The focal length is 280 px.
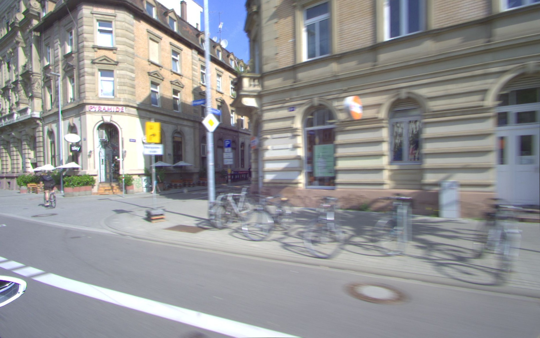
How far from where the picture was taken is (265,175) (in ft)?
37.9

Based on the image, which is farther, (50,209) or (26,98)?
(26,98)

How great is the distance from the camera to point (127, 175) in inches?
774

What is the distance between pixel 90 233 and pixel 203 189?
17.0 meters

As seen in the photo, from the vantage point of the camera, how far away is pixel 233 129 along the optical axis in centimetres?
3361

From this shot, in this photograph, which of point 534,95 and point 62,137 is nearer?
point 534,95

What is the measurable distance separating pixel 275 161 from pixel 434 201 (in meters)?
5.73

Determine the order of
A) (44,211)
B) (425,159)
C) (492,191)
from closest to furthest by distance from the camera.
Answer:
(492,191) < (425,159) < (44,211)

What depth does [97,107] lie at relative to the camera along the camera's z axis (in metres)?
19.7

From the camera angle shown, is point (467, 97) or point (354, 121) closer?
point (467, 97)

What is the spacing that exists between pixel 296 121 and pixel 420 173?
4.66 meters

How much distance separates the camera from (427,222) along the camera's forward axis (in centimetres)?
732

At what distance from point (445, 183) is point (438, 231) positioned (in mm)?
1885

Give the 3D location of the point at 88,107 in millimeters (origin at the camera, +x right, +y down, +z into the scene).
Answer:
(-12904, -4518, 19554)

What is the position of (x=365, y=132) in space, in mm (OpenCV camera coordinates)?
(3213, -1349, 9293)

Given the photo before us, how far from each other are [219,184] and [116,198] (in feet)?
43.0

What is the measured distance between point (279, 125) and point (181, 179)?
15.4 metres

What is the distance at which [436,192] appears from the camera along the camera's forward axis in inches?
322

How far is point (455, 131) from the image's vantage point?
7.93 metres

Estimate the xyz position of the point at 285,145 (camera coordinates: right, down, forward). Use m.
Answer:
(0.62, -1.11, 11.01)

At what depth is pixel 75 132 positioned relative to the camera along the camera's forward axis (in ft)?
69.9

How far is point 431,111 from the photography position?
8.21 meters

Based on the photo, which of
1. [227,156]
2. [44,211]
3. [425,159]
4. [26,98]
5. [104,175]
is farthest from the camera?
[26,98]
